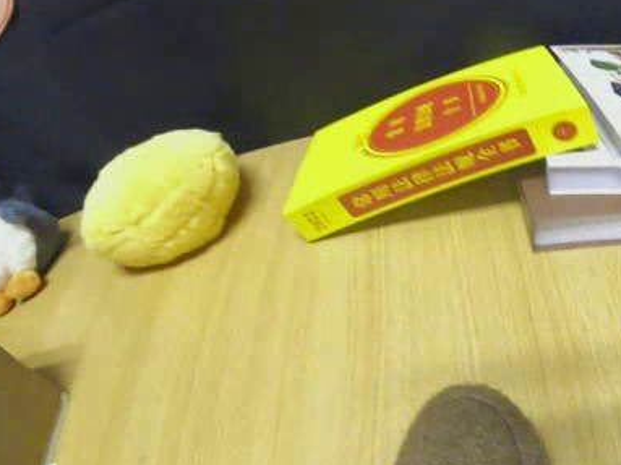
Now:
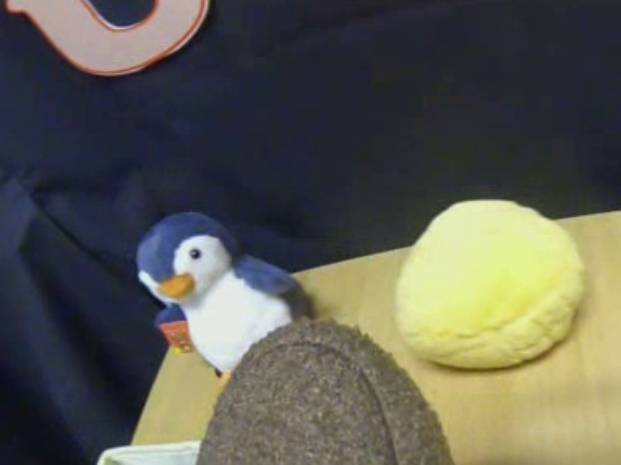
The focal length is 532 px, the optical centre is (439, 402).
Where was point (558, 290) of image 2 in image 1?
[185, 186]
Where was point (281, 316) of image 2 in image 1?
[26, 243]
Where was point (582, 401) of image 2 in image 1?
[214, 286]
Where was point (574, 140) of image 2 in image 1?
[281, 72]
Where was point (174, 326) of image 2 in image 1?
out of view
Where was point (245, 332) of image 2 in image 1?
out of view
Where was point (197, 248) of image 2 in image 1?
out of view
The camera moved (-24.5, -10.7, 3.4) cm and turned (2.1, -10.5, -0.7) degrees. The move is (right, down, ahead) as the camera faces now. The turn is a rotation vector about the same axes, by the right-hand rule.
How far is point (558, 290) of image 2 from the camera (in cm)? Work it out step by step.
Same point in image 1: (185, 186)
Lens distortion: too large to triangulate
Depth ≈ 42.2 cm
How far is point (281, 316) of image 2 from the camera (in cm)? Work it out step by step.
Same point in image 1: (26, 243)
Lens distortion: too large to triangulate
Depth ≈ 55.7 cm
